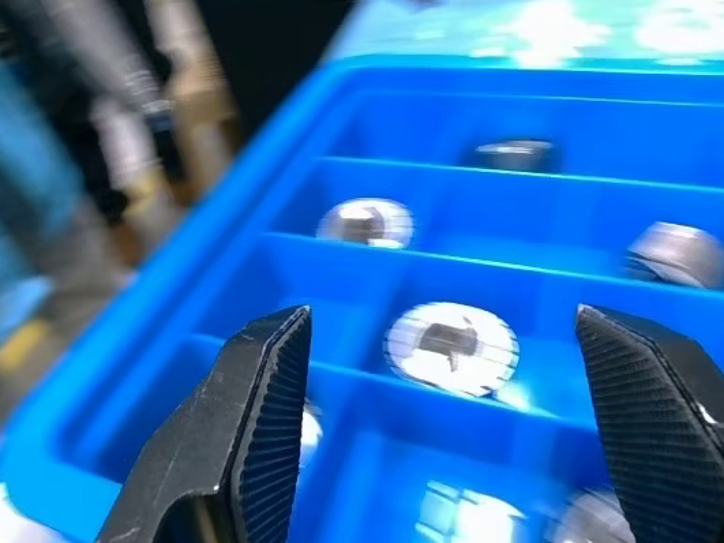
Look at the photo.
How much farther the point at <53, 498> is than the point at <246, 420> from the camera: 0.05 m.
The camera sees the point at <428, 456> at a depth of 0.16 m.
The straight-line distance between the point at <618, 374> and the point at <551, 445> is 0.06 m.
